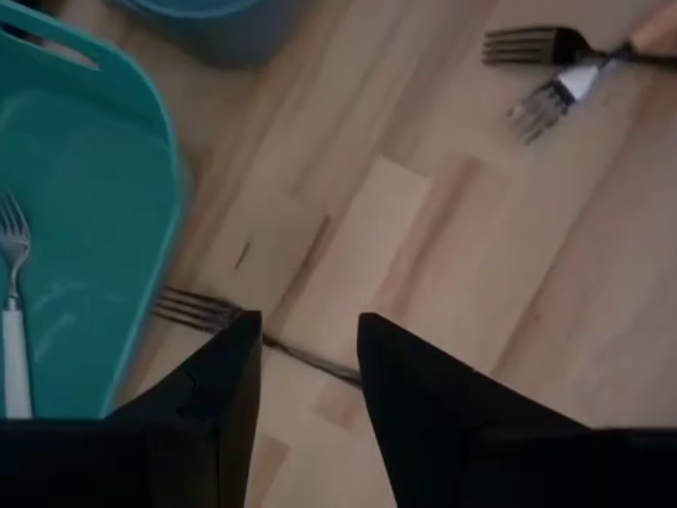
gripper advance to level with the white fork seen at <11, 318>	17.9 centimetres
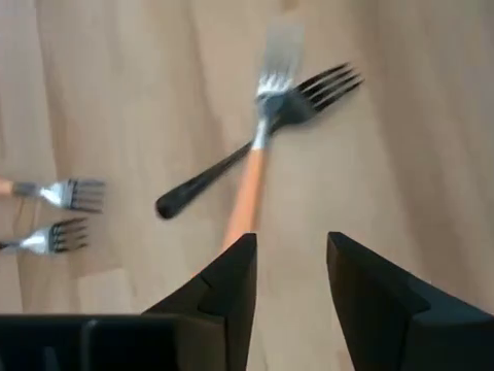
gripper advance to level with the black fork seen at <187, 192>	13.0 centimetres
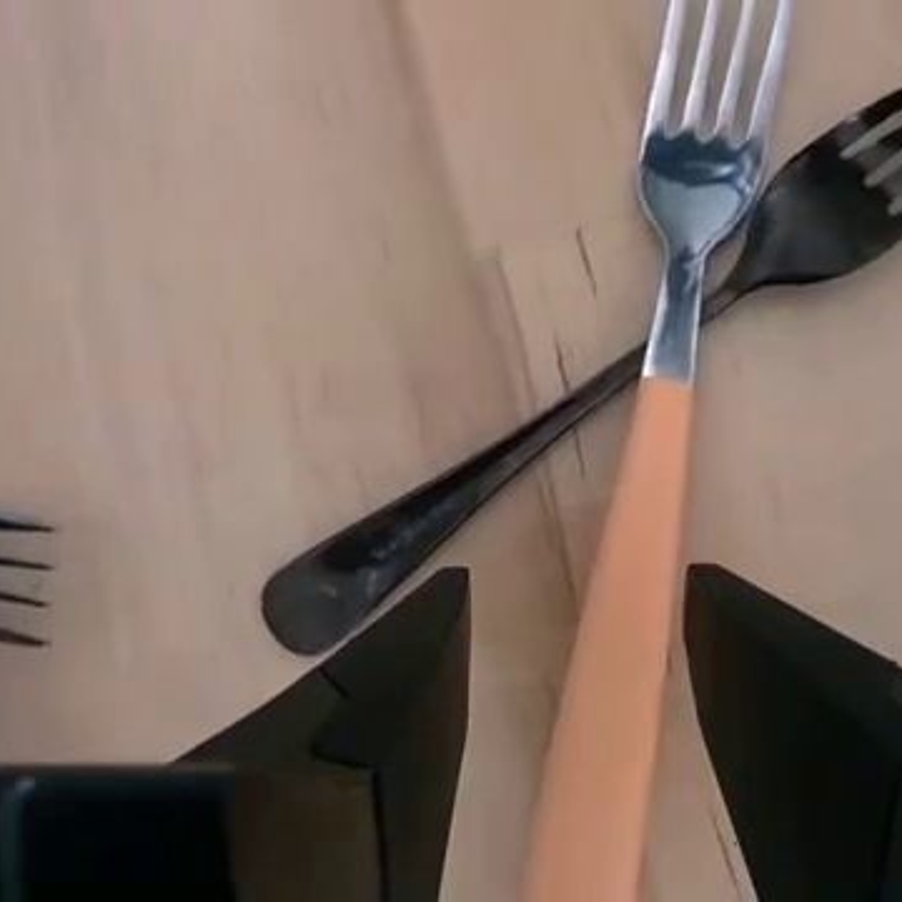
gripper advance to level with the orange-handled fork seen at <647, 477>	3.9 centimetres
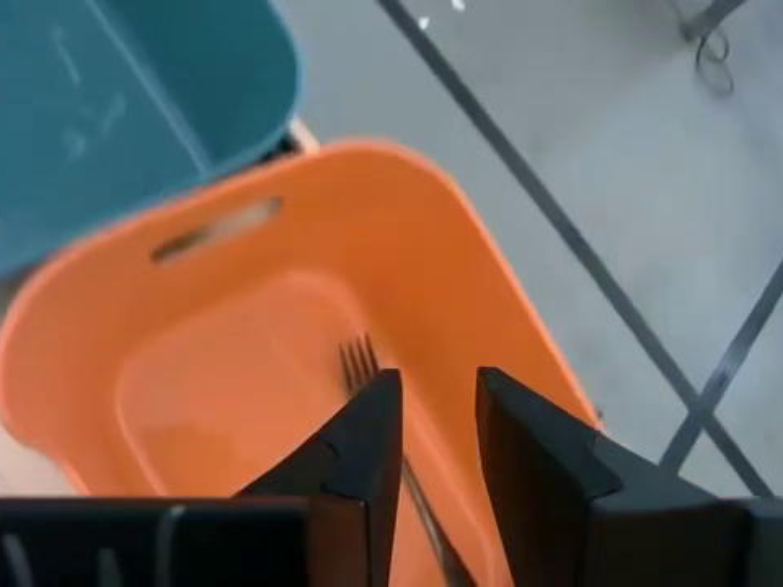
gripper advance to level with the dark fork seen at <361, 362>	18.5 centimetres
